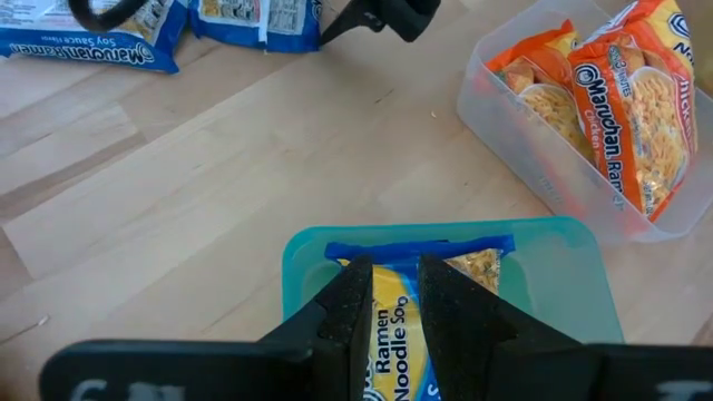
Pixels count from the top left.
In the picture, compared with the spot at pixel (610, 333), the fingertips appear higher.
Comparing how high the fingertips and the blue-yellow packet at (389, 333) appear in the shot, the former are higher.
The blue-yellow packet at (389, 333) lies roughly 4.4 inches from the fingertips.
